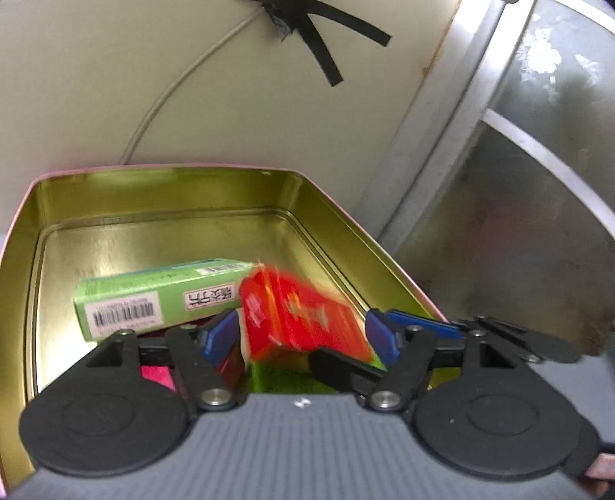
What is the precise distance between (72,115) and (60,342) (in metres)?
0.168

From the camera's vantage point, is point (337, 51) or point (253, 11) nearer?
point (253, 11)

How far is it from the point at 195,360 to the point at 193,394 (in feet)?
0.054

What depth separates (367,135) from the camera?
364 mm

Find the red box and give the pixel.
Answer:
(304,315)

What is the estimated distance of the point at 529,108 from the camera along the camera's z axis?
10.45 inches

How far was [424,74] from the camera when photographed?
0.330 meters

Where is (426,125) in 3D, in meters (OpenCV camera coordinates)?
(0.177, -0.181, 0.358)

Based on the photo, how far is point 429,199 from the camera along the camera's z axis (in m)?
0.409

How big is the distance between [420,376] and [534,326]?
379 mm

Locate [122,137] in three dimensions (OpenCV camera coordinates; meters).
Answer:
(-0.150, -0.097, 0.196)

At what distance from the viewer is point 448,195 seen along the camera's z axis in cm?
39.3

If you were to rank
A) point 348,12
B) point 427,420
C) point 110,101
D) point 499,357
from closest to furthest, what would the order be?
1. point 427,420
2. point 499,357
3. point 110,101
4. point 348,12

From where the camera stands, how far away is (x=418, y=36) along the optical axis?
0.277 metres

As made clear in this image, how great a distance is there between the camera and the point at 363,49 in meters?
0.260

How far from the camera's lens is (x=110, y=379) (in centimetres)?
6.0

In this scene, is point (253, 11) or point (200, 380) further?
point (253, 11)

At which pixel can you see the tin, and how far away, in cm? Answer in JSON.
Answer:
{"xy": [169, 215], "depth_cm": 26.7}

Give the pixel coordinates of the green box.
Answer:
[154, 296]

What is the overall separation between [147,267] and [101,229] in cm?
6.6
